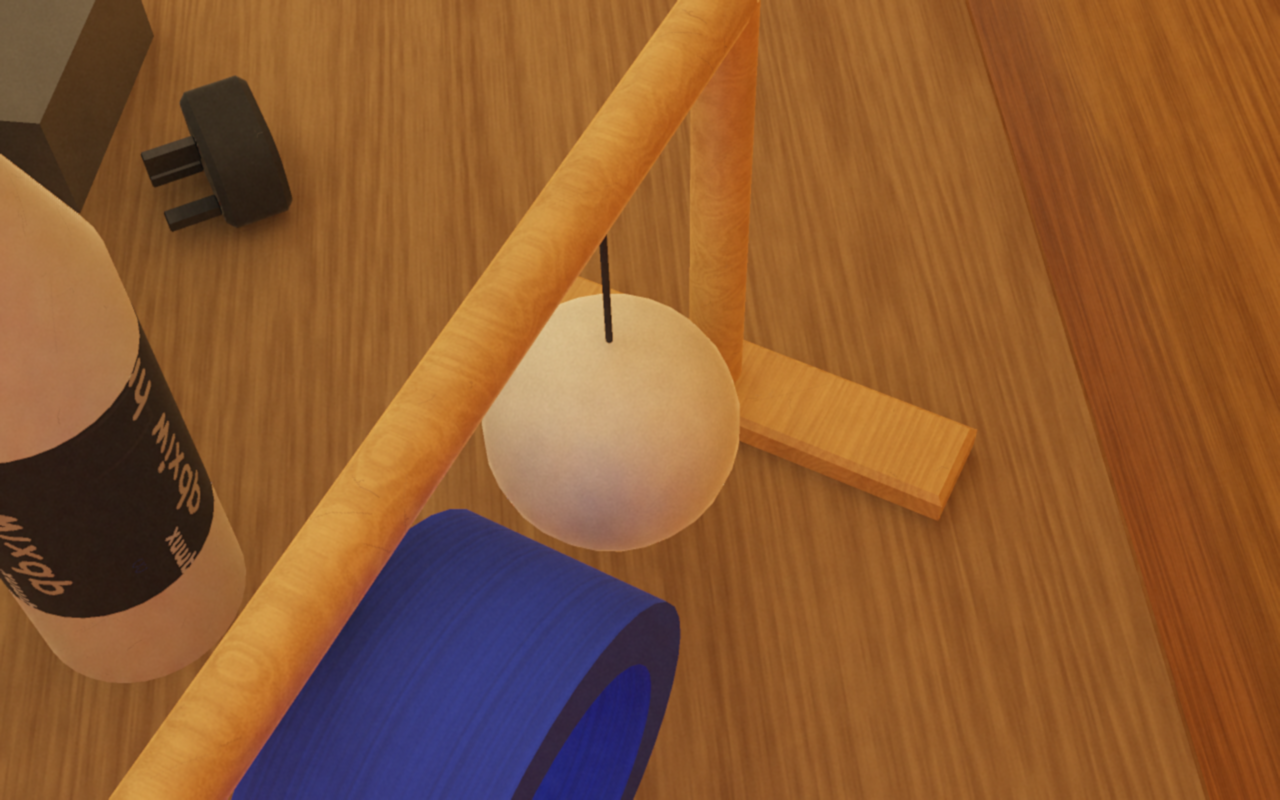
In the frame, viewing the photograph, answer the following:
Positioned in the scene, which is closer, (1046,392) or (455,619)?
(455,619)

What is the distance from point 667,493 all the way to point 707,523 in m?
0.090

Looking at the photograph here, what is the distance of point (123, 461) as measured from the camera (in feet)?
1.281

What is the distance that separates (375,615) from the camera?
0.306 metres

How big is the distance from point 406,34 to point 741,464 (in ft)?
0.737

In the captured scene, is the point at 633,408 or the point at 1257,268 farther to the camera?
the point at 1257,268

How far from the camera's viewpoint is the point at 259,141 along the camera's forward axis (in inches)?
20.96

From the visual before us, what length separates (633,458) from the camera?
1.293 ft

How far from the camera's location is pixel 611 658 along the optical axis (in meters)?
0.312

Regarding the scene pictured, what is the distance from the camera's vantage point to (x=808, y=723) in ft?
1.481

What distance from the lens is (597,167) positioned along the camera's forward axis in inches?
13.46

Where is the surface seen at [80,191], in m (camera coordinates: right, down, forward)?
(-0.192, -0.071, 0.562)

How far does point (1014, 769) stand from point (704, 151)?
0.608 feet

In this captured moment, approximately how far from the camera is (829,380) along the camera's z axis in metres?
0.502

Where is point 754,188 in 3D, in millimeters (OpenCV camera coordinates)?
(39, -73, 563)

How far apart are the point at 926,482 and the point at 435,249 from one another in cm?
18.4

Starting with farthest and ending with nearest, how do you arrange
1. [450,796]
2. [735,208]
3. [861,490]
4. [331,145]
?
[331,145], [861,490], [735,208], [450,796]

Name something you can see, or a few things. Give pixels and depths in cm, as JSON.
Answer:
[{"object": "charger", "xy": [223, 157], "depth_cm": 52.9}]
